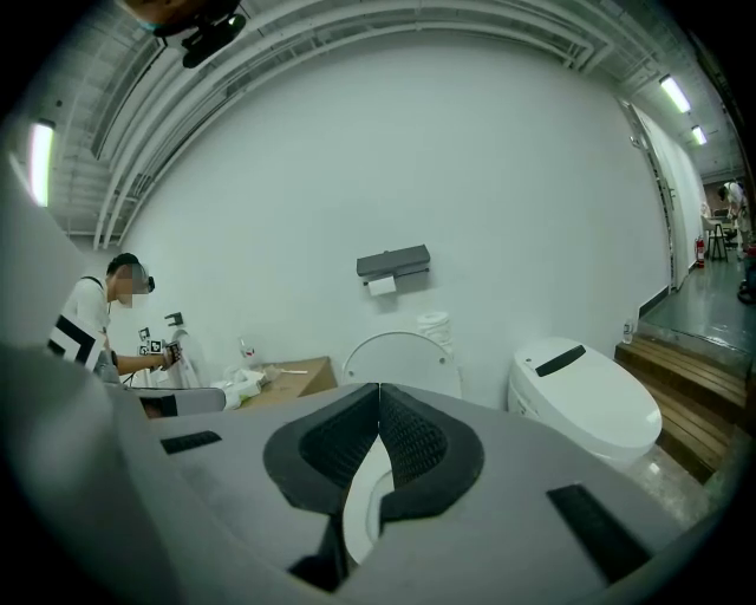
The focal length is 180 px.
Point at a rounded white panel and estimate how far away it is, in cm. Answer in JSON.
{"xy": [404, 359], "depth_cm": 50.0}
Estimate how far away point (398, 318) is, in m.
0.78
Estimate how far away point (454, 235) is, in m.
0.70
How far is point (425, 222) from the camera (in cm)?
70.4
